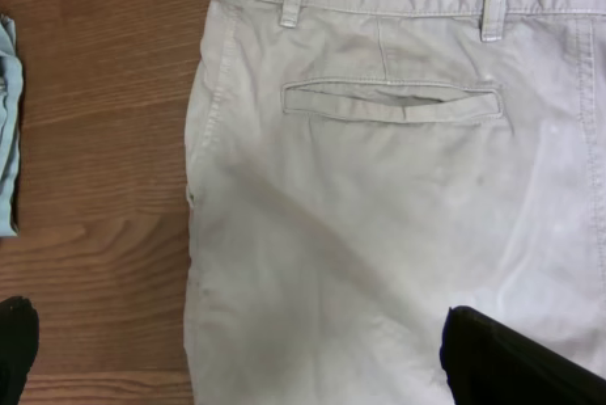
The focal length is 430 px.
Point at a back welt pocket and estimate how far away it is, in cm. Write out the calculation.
Location: (340, 98)
Opposite edges: (281, 96), (501, 106)
Apparent size = sqrt((501 - 281)^2 + (106 - 96)^2) = 220 px
Physical size: about 15.6 cm
Distance from the camera = focal length * physical size / apparent size = 430 * 15.6 / 220 = 30.5 cm
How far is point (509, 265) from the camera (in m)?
0.30
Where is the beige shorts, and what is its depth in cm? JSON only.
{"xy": [422, 125], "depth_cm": 30.8}
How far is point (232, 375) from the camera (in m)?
0.33
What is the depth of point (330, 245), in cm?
31.7
